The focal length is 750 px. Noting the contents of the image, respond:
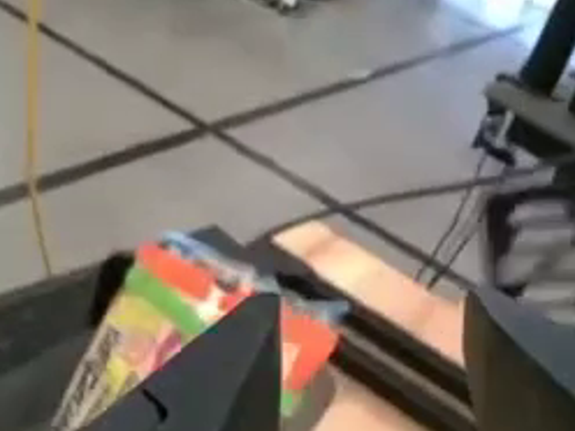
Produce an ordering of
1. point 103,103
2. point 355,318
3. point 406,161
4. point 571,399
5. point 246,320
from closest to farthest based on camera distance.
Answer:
point 571,399, point 246,320, point 355,318, point 103,103, point 406,161

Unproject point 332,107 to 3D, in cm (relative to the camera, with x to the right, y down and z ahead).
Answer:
(20.0, -48.1, 332.0)

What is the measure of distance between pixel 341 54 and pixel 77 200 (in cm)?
214.3

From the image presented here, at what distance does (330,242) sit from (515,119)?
33.7 centimetres

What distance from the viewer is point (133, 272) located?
42.8 cm

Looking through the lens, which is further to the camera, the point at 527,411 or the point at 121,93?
the point at 121,93

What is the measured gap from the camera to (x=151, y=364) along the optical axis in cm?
41.0

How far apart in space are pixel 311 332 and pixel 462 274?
2.05 meters

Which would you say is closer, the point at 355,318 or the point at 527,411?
the point at 527,411

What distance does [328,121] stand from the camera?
3.19 m

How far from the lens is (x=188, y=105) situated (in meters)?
2.93

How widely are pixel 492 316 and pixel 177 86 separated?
3.04m

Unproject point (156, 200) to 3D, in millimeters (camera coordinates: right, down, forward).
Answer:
(-406, -49, 2336)

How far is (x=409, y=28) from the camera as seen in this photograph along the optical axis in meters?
4.78

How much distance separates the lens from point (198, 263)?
1.469 feet

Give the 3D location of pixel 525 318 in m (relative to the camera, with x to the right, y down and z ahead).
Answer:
(0.030, 0.013, 0.095)

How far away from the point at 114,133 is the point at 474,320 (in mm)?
2598

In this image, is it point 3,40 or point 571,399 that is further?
point 3,40

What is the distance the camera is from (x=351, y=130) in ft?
10.44

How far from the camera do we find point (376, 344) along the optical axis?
64.9cm

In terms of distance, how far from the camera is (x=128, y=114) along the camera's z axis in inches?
108.47

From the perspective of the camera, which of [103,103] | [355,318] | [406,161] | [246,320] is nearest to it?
[246,320]

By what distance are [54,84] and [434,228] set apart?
4.894ft
